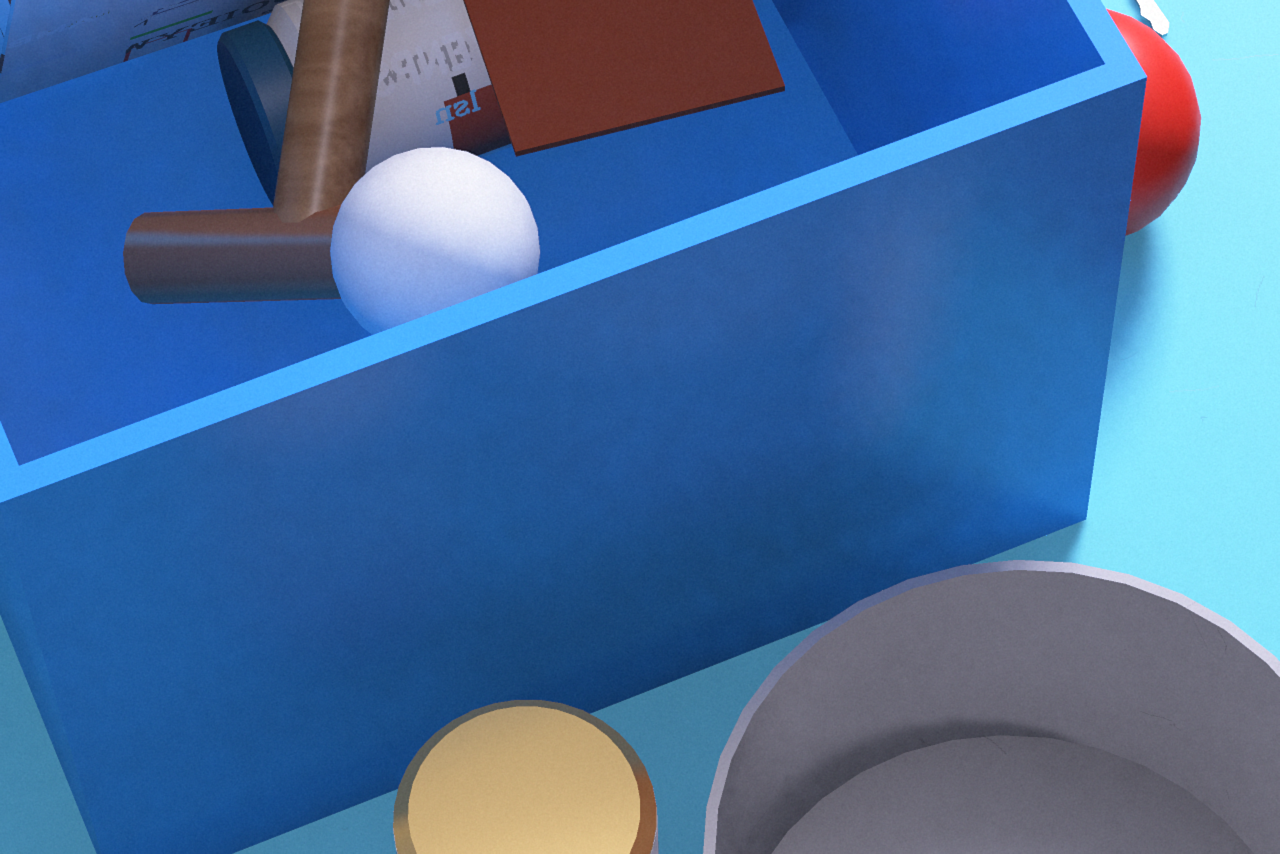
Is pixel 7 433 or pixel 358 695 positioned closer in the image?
pixel 358 695

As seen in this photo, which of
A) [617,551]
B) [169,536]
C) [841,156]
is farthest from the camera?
[841,156]

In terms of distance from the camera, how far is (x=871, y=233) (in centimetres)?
107.6

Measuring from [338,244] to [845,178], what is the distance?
170mm

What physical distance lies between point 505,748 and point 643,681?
0.143 metres

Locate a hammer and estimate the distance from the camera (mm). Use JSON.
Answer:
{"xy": [305, 184], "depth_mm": 1232}

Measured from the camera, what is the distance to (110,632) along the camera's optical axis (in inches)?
42.59

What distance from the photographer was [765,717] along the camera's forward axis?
113.1 cm

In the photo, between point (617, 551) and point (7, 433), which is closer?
point (617, 551)

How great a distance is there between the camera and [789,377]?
3.668 ft

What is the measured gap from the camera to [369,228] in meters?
1.153

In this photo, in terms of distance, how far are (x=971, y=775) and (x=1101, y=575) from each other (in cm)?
9.7

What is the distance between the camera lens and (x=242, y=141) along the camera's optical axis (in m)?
1.329

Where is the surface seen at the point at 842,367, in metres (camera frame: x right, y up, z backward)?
(0.053, 0.015, -1.125)

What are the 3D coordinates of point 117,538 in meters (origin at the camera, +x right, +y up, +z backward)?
(-0.126, -0.027, -1.047)

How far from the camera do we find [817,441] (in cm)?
115.2

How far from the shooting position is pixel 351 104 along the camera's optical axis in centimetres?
124.1

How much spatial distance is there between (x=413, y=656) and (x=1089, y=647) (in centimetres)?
18.3
